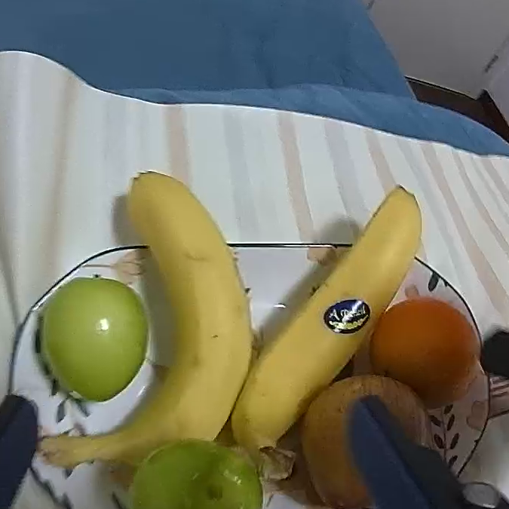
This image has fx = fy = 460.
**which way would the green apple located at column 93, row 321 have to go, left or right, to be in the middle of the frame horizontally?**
right

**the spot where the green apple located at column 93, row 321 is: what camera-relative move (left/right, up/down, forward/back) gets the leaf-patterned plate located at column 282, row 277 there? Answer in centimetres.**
9.6 to the left, 1.9 down and 5.5 back

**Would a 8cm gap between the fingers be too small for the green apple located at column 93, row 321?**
no

